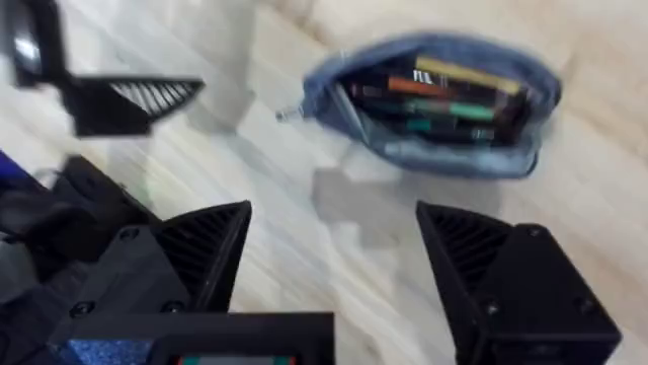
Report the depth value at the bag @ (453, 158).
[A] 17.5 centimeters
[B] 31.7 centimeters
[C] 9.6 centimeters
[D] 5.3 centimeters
B
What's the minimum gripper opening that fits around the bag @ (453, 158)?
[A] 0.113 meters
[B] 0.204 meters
A
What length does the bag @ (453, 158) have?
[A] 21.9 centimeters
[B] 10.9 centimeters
A
